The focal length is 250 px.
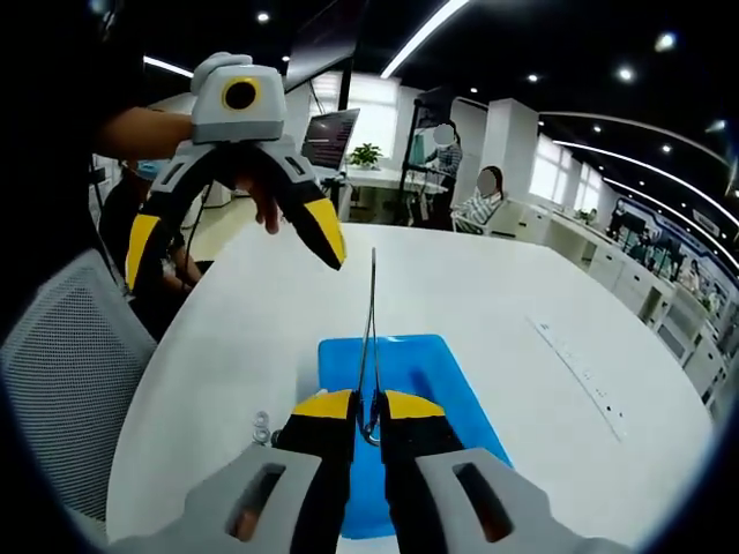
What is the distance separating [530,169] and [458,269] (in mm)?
4306

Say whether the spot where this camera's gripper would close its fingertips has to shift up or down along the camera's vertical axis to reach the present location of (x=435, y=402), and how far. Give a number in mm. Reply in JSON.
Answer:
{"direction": "down", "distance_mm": 58}

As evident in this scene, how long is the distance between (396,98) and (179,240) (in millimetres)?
4236

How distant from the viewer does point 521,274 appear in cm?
55.3

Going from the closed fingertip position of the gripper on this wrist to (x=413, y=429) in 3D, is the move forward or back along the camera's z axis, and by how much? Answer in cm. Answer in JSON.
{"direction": "back", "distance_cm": 5.2}

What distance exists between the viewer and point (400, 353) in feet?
0.776

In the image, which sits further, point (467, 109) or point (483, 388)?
point (467, 109)

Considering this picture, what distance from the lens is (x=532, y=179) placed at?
3.735 meters

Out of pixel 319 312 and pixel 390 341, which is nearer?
pixel 390 341

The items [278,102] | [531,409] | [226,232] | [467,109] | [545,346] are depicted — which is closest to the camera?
[278,102]

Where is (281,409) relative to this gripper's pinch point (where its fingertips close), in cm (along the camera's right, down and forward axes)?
(-8.8, 5.7, 7.0)

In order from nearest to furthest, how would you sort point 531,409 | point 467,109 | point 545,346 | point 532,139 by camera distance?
1. point 531,409
2. point 545,346
3. point 532,139
4. point 467,109

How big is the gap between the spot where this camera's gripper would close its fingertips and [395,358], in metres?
0.115

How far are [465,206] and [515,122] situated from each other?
2576mm

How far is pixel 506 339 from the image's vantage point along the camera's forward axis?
321mm

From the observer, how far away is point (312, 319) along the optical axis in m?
0.316

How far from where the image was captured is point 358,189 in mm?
3030

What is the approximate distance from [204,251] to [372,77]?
3.851 meters

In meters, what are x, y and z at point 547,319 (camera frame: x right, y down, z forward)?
(0.342, 0.071, 0.379)

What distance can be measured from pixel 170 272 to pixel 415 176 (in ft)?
6.331

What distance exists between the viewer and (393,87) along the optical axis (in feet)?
10.766

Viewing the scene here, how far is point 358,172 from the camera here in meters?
2.307

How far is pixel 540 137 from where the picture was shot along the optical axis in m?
3.371

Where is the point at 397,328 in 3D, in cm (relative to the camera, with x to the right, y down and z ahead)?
(3.6, 6.2, 32.3)

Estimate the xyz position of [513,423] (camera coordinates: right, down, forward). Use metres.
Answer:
(0.153, 0.151, 0.198)

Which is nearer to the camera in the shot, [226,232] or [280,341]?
[280,341]

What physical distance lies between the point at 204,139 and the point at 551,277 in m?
0.790
